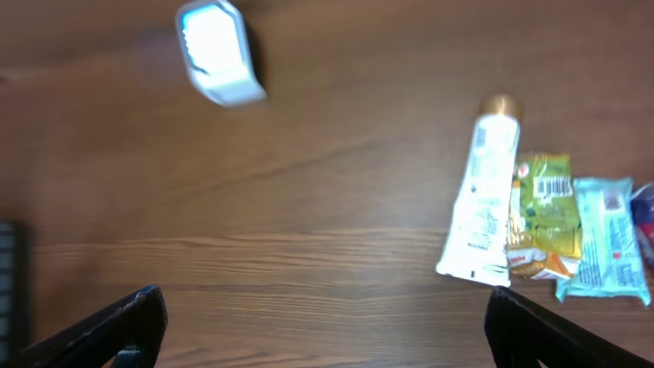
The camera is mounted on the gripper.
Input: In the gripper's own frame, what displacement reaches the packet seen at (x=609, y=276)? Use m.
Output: The hand-frame displacement from the fingertips to the packet seen at (x=609, y=276) is 0.285 metres right, 0.151 metres down and 0.191 metres forward.
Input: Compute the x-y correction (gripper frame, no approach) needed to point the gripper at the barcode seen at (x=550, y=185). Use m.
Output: The gripper should go 0.231 metres right and 0.072 metres down.
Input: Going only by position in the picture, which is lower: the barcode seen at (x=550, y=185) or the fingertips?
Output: In the picture, the fingertips appear lower than the barcode seen at (x=550, y=185).
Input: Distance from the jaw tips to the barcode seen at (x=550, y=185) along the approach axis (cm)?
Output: 23.7 centimetres ahead.
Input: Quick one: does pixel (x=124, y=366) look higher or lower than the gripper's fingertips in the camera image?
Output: Pixel (x=124, y=366) is lower in the camera image.
